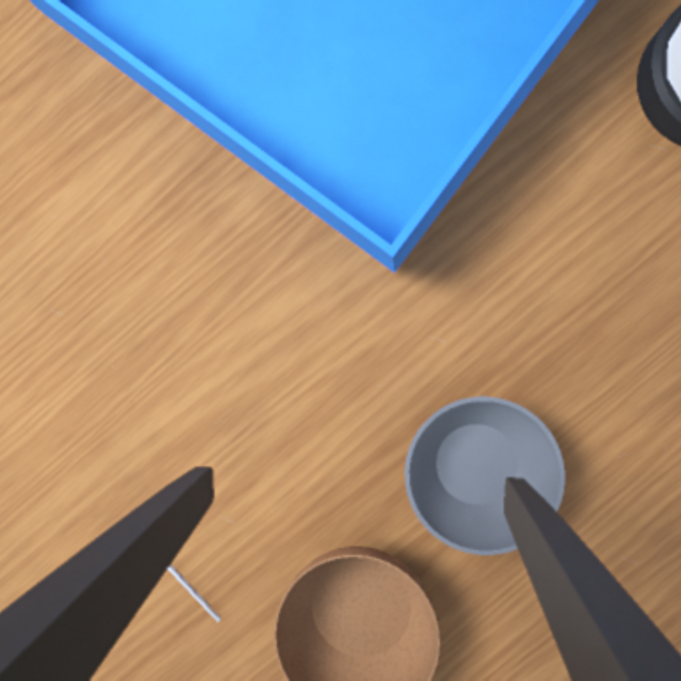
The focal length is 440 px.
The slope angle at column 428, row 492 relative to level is 51 deg.
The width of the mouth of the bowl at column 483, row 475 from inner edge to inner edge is 85 millimetres.
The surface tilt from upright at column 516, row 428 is 40 deg.
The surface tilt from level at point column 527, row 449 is 48 deg.
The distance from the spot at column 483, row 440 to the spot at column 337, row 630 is 152 millimetres.
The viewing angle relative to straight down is 8 deg.
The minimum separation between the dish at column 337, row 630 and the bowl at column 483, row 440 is 25 millimetres.
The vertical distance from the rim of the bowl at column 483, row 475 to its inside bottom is 24 millimetres.
